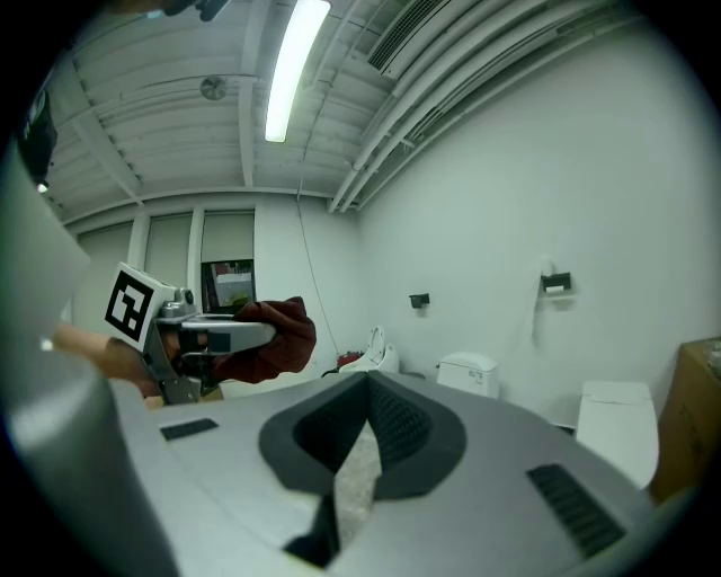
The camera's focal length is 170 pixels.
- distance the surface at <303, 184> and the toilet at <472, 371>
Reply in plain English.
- The vector from the surface at <303, 184> to the toilet at <472, 371> has a length of 2.86 m.
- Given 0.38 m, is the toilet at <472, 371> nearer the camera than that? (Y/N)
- N.
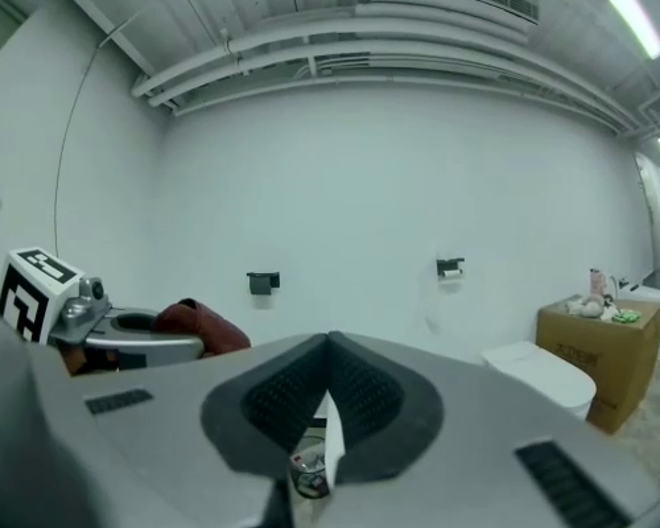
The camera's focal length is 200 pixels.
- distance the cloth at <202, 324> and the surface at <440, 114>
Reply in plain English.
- The vector from the cloth at <202, 324> to the surface at <440, 114> has a length of 1.78 m.
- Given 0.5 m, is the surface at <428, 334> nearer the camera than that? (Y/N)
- N.
